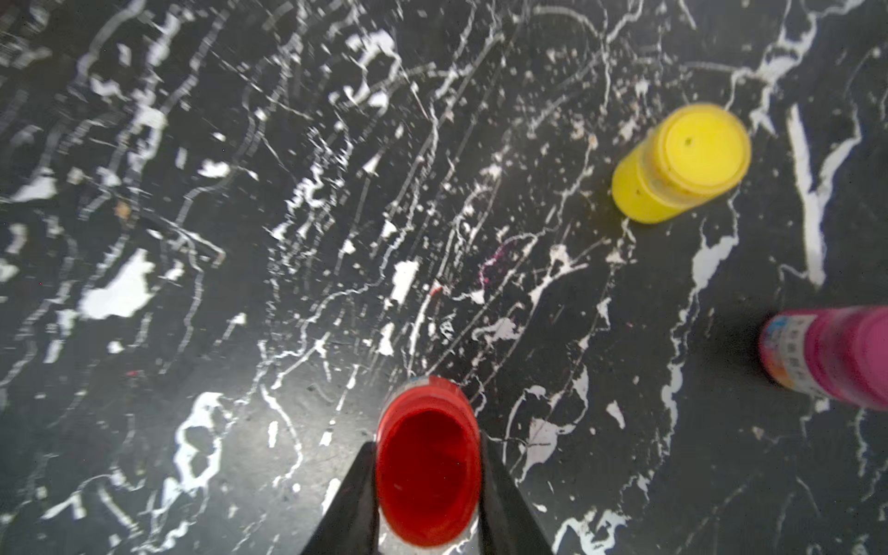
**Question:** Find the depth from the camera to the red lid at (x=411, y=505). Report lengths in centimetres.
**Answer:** roughly 7.7 cm

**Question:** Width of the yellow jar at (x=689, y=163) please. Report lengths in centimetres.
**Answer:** roughly 3.2 cm

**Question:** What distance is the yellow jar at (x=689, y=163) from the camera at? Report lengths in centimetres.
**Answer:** roughly 11.3 cm

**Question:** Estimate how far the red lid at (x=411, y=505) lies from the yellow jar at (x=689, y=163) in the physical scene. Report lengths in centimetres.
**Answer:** roughly 14.0 cm

